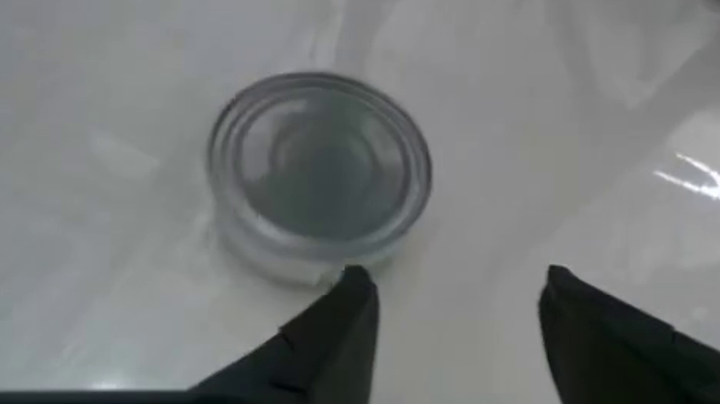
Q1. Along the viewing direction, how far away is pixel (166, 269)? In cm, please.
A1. 19.4 centimeters.

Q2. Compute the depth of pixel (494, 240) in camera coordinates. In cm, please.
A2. Maybe 22.6 centimeters.

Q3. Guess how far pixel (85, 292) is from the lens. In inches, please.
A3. About 7.3 inches.

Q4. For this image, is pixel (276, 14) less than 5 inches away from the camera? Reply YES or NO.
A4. NO

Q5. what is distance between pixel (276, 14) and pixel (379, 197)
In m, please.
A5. The distance is about 0.134 meters.

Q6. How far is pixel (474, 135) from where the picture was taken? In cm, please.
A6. I'd estimate 25.5 centimeters.

